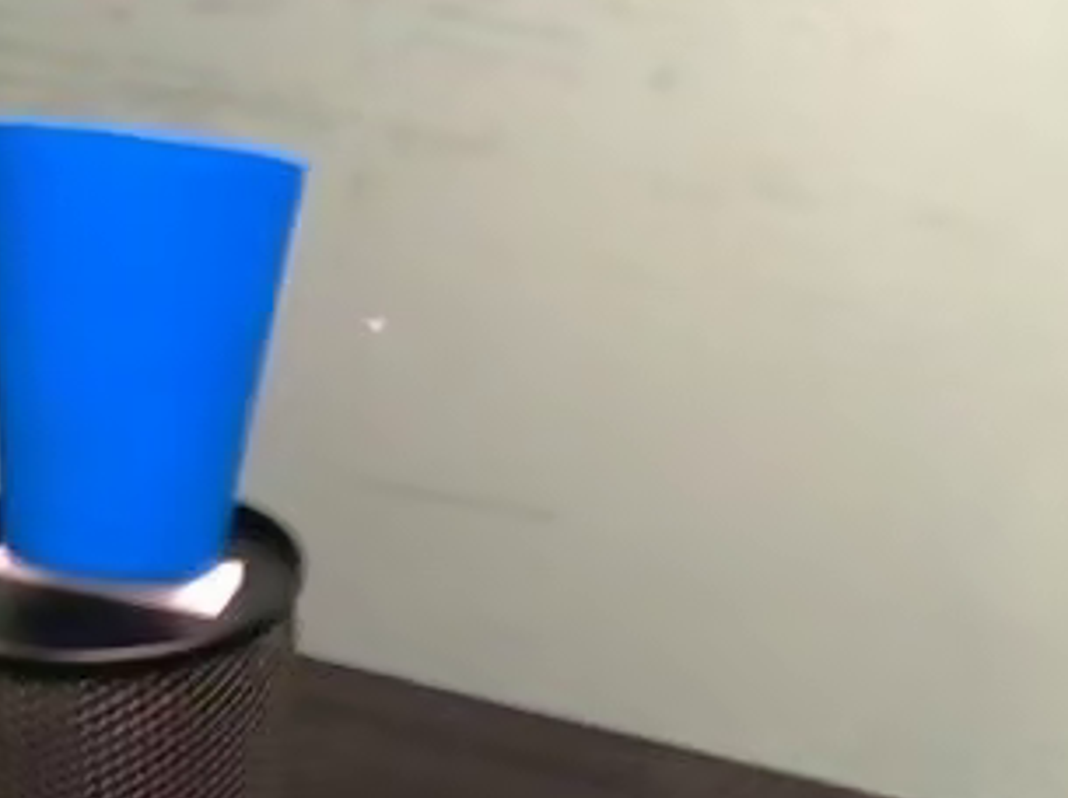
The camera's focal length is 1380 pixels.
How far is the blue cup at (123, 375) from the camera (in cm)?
25.1
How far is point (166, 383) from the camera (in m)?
0.248
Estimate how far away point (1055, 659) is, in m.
0.664
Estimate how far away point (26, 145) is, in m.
0.236
